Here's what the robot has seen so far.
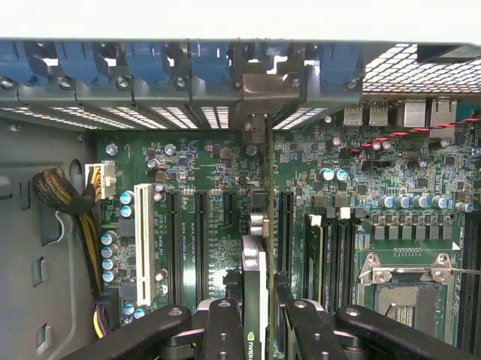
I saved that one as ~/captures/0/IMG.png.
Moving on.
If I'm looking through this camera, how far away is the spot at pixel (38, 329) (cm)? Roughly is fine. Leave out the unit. 16
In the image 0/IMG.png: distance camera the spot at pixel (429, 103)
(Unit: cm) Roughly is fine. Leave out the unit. 19
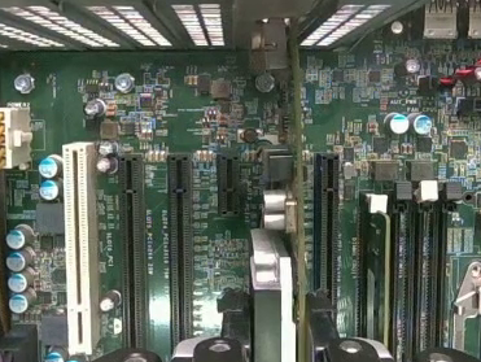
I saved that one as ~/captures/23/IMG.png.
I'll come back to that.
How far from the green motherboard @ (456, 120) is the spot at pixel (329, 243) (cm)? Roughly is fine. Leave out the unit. 8
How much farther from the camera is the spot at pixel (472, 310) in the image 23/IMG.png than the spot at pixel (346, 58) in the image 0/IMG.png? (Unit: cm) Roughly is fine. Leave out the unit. 13
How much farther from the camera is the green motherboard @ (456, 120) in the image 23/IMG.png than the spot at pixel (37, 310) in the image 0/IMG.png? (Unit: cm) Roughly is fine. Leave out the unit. 6
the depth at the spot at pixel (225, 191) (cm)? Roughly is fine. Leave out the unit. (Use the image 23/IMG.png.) 21
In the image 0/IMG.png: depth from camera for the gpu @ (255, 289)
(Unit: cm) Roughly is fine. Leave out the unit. 14
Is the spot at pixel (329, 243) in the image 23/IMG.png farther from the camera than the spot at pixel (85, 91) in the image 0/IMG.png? Yes
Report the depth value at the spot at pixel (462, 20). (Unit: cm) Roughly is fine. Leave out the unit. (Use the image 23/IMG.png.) 20
